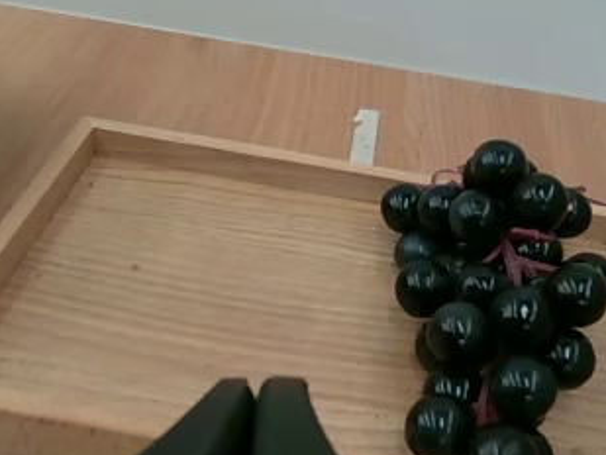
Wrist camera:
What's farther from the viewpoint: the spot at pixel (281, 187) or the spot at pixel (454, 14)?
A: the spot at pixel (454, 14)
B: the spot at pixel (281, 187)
A

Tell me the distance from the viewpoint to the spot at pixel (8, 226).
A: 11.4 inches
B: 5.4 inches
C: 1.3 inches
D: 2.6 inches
A

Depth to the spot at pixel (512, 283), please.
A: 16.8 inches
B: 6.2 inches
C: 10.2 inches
C

